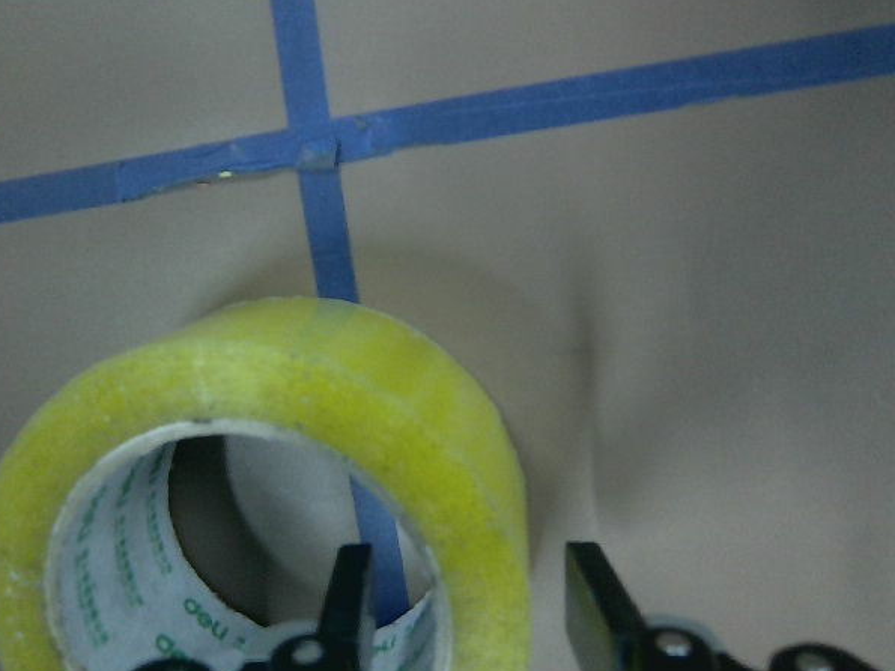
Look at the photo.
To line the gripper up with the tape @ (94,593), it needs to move 8.1 cm left.
